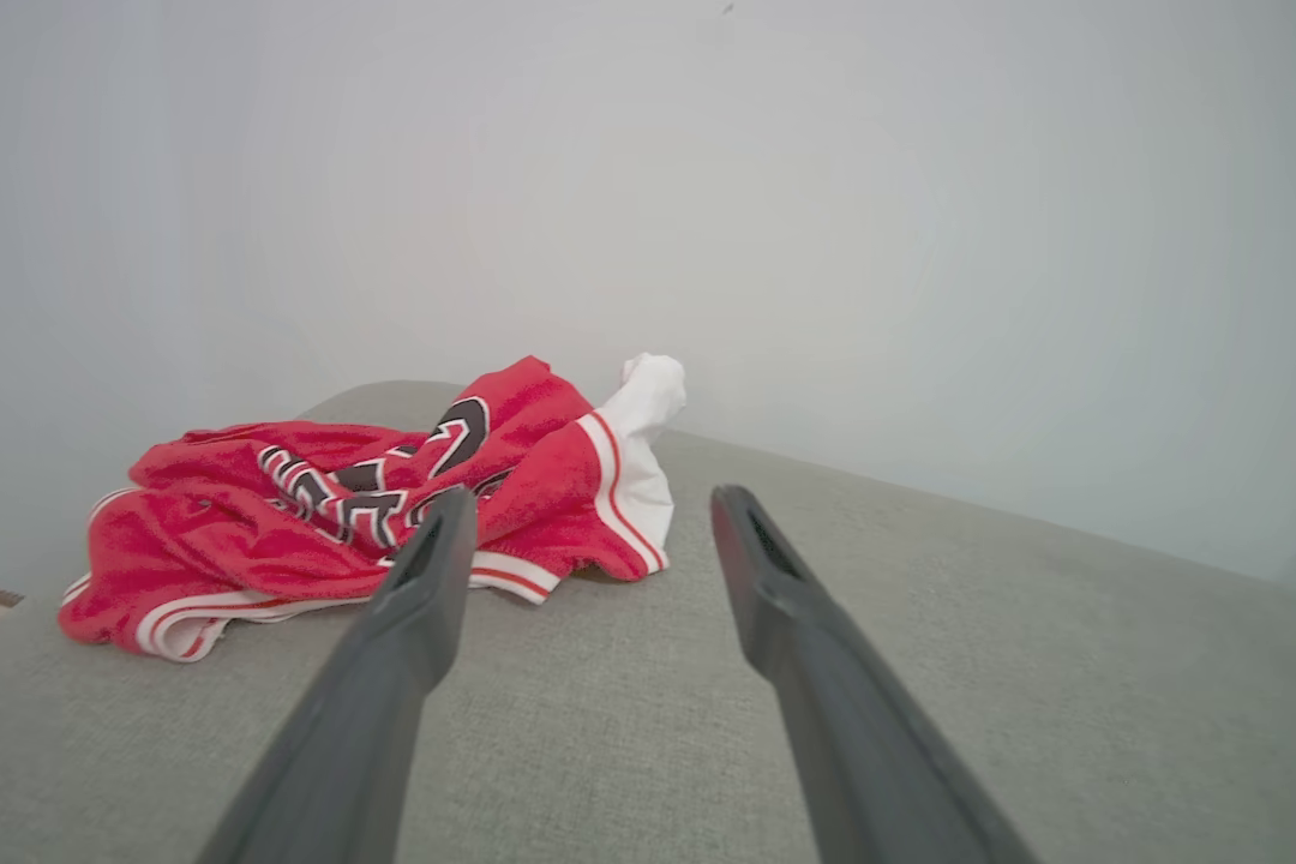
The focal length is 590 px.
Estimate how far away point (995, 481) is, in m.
0.64
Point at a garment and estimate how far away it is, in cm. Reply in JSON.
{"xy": [256, 529], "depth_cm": 26.5}
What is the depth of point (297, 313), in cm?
70.9
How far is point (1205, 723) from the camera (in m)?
0.28
